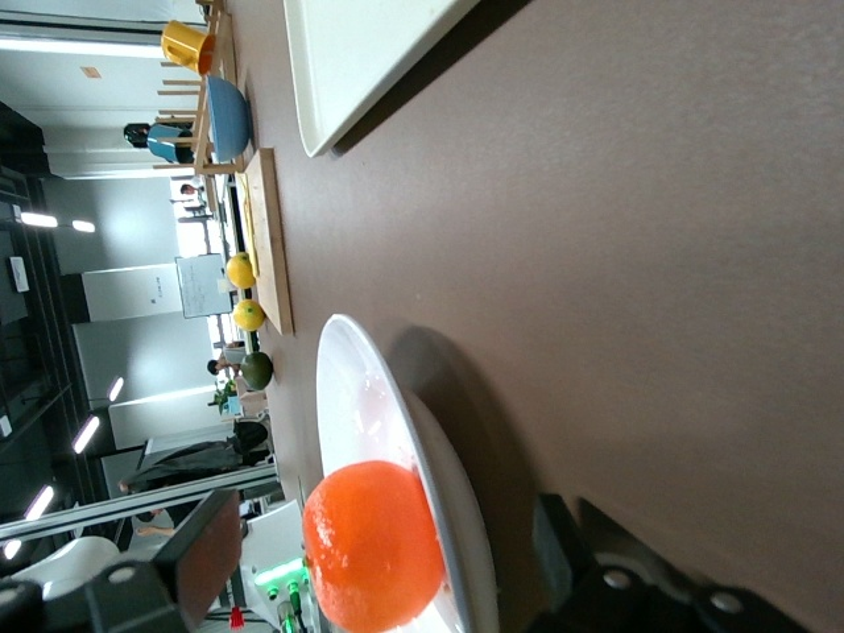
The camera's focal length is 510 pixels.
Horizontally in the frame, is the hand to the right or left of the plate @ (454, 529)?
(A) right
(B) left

B

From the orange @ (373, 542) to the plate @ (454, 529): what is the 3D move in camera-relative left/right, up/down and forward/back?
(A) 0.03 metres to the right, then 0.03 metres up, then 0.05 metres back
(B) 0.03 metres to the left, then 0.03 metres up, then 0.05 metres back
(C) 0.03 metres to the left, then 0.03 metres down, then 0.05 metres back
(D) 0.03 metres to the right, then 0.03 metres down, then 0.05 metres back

A

